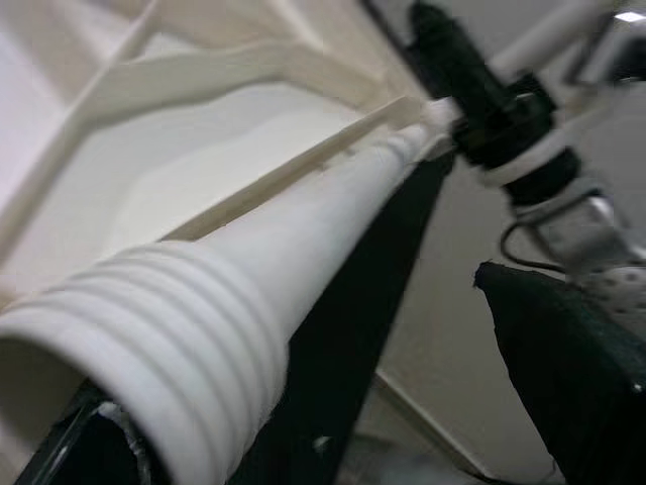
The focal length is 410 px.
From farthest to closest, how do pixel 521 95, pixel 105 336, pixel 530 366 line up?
pixel 521 95
pixel 530 366
pixel 105 336

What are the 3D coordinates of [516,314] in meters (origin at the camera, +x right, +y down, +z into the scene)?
(0.040, 0.015, 0.085)

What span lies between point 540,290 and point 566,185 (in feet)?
0.75

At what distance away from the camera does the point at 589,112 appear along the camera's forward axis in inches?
9.66

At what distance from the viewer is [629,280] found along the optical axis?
0.910ft

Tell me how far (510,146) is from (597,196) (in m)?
0.07

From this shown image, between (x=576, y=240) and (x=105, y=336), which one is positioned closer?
(x=105, y=336)

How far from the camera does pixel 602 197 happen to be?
27.1cm

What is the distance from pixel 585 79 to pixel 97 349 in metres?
0.28

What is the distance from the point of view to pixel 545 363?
2.95 inches

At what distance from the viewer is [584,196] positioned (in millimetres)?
271

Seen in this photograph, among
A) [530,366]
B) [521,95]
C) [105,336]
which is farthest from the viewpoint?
[521,95]

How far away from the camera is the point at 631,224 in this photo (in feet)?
0.92

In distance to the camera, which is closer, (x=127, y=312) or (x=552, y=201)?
(x=127, y=312)

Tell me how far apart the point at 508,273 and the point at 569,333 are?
0.03m

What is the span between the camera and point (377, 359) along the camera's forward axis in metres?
0.23

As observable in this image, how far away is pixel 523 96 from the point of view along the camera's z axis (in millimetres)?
251

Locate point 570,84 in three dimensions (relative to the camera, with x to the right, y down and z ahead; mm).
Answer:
(149, -94, 244)

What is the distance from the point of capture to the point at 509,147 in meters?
0.26

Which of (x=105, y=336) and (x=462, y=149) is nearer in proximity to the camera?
(x=105, y=336)

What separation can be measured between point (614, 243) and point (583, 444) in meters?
0.26

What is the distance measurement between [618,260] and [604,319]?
0.26m

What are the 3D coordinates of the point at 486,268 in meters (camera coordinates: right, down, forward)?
(0.041, 0.007, 0.104)
